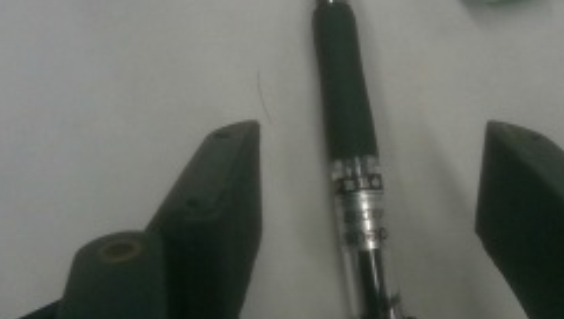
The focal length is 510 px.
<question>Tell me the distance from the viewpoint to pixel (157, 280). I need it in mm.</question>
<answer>61</answer>
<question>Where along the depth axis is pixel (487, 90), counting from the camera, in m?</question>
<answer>0.126</answer>
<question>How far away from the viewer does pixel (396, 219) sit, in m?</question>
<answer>0.124</answer>
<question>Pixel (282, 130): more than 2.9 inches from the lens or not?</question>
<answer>Yes.</answer>
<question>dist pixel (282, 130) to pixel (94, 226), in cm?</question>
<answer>5.3</answer>
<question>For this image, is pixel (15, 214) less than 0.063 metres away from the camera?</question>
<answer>No.</answer>
